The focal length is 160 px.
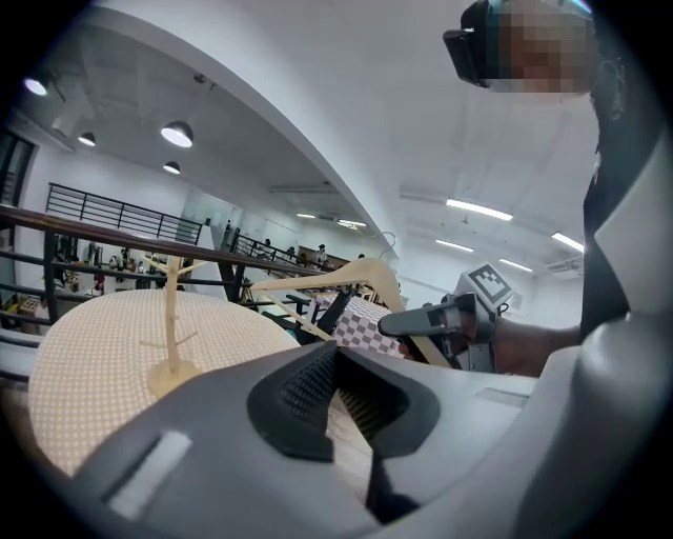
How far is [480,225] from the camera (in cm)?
392.1

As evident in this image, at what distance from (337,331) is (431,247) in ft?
20.340

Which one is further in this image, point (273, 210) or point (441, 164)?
point (273, 210)

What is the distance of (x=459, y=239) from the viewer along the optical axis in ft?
17.731

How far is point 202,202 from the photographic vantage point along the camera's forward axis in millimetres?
5221

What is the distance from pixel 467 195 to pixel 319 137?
390.9 centimetres

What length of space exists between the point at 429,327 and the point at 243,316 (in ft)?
3.002

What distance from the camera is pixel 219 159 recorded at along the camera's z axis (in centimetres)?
452.3

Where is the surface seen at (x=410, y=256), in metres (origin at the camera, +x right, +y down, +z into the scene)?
(3.179, -0.456, 6.458)

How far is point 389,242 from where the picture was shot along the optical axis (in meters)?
4.525

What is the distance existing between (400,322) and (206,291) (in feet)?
17.908

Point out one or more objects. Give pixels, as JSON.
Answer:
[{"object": "round table", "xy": [96, 359]}, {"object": "coat rack", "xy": [170, 317]}, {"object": "hanger", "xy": [337, 277]}]

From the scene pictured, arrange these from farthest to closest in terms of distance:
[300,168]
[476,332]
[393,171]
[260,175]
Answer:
1. [260,175]
2. [300,168]
3. [393,171]
4. [476,332]

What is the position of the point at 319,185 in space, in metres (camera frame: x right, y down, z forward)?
(-0.663, -3.047, 5.550)

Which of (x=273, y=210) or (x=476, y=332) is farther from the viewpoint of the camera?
(x=273, y=210)

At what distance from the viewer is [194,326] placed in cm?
50.9

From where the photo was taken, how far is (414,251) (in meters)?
6.400

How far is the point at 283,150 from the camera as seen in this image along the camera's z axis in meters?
3.783
